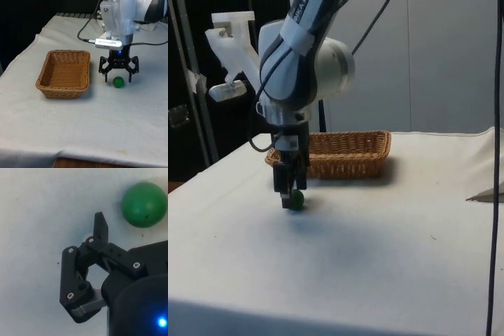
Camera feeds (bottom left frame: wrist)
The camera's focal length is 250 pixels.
Query: What does the ball seen at column 144, row 204 measure across?
a) 4.3 centimeters
b) 2.4 centimeters
Result: a)
Query: At what distance from the camera does the ball seen at column 144, row 204 appear?
a) 22.1 centimeters
b) 34.6 centimeters
c) 14.1 centimeters
d) 54.2 centimeters
Result: a)
